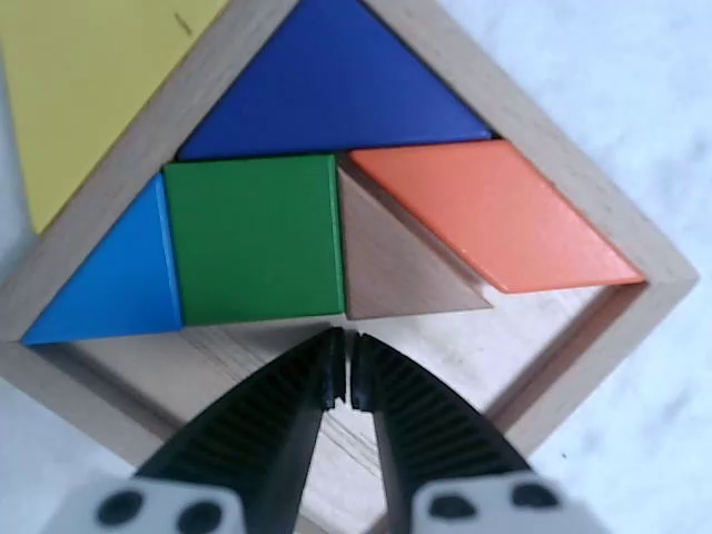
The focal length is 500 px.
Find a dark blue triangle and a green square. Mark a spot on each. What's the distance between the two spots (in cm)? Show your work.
Dark blue triangle: pixel (335, 83), depth ≈ 10.5 cm
Green square: pixel (253, 221), depth ≈ 10.9 cm
Difference in the image plane ≈ 3.4 cm
Depth difference = 10.9 - 10.5 = 0.4 cm
Straight-line distance = √(difference in the image plane² + depth difference²) = √(3.4² + 0.4²) = 3.4 cm
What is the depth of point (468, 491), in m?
0.07
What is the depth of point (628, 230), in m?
0.12
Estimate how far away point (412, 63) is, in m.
0.11
